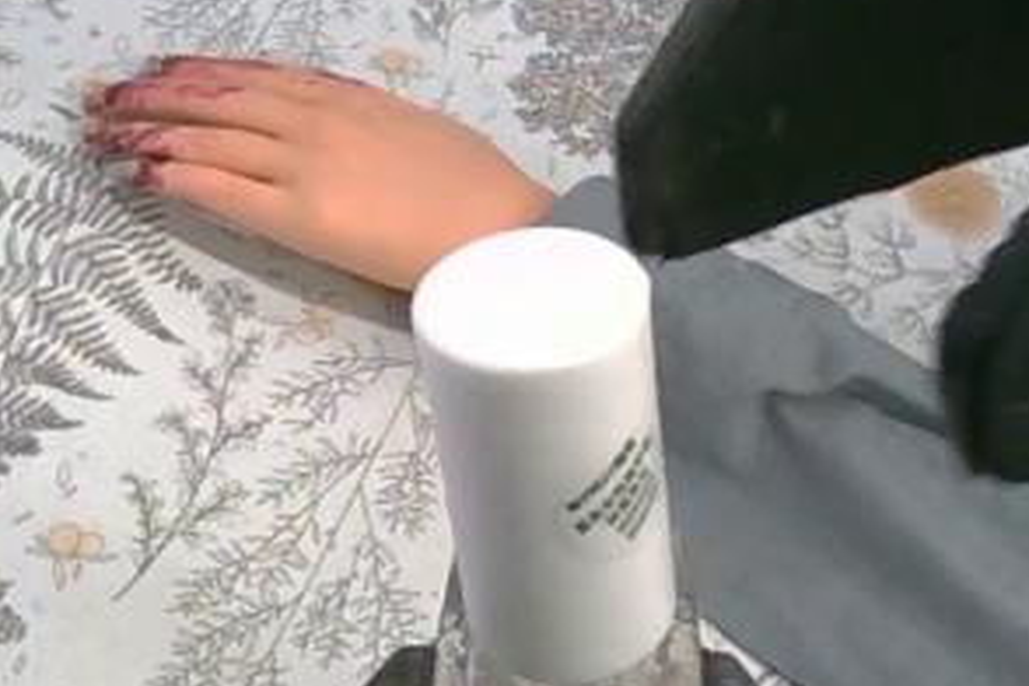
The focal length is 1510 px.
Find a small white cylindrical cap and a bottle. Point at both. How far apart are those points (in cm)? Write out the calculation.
Small white cylindrical cap: at (533, 302), depth ~ 9.5 cm
Bottle: at (565, 652), depth ~ 11.0 cm
Gap in the image plane ~ 2.4 cm
Depth gap = 11.0 - 9.5 = 1.5 cm
Total distance = sqrt(gap in the image plane**2 + depth gap**2) = sqrt(2.4**2 + 1.5**2) = 2.8 cm
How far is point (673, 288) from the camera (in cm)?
46.8
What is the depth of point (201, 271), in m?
0.50
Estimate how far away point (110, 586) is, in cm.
44.1
